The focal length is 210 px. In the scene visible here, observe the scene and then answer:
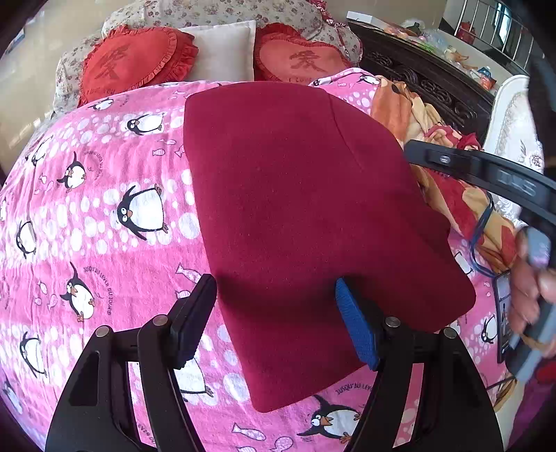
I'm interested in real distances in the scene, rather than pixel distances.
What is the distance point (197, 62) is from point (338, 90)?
39.6 centimetres

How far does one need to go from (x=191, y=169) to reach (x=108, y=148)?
5.17 inches

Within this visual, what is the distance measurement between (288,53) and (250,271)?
785mm

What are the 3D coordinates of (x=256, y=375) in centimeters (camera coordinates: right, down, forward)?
(-1.1, 9.1, 11.0)

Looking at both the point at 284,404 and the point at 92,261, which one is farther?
the point at 92,261

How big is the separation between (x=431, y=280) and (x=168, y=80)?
0.646 metres

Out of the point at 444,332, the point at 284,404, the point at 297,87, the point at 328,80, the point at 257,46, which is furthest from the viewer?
the point at 257,46

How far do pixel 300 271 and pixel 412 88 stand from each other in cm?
110.0

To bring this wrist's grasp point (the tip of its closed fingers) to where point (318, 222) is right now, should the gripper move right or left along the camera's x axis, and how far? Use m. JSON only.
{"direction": "right", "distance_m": 0.028}

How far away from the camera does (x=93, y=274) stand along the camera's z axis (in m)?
0.147

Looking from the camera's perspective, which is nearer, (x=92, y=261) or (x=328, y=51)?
(x=92, y=261)

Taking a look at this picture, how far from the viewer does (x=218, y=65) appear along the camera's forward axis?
1.579 ft

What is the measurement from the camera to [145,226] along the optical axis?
0.551 ft

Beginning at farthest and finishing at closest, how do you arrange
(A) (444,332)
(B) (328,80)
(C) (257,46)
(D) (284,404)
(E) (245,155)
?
(C) (257,46), (B) (328,80), (E) (245,155), (D) (284,404), (A) (444,332)

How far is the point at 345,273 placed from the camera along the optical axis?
0.124 metres

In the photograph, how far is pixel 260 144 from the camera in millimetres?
147

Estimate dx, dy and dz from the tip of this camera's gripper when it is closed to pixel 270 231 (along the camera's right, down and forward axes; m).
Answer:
(-0.003, -0.032, 0.001)

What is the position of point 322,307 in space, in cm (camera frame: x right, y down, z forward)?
(2.8, 4.8, 12.0)

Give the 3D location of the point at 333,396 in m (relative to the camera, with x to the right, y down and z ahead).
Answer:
(0.046, 0.134, 0.127)

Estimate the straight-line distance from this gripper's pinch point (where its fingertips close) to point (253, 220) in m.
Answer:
0.042

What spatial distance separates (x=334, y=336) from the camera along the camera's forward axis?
0.116m

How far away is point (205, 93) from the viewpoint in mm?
177

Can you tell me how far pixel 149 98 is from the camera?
0.237 meters

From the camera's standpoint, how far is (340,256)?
0.415 ft

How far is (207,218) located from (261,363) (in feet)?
0.331

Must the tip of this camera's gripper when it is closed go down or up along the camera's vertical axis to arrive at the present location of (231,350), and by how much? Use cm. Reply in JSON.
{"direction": "down", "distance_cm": 5.9}

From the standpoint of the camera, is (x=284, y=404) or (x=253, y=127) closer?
(x=284, y=404)
